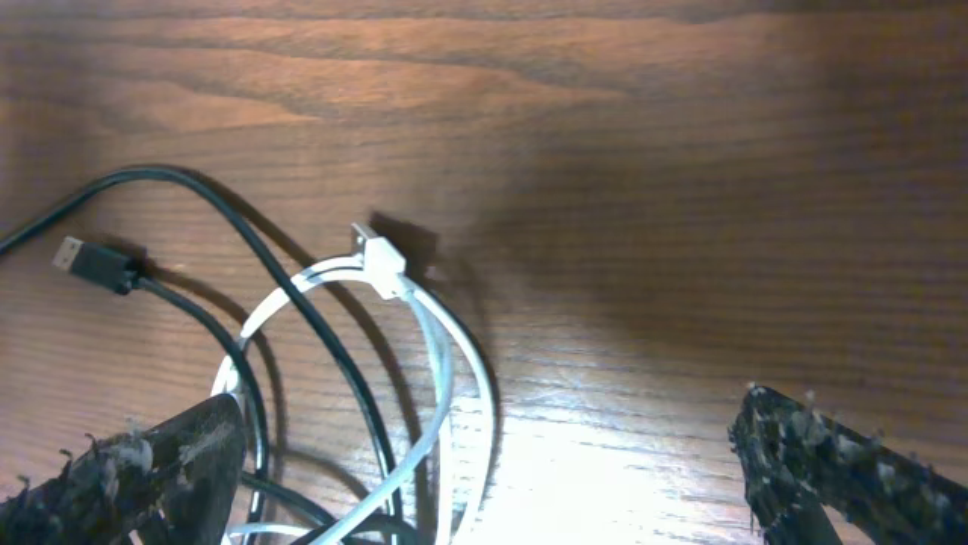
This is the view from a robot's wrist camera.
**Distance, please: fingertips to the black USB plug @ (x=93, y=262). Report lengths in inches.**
roughly 7.2 inches

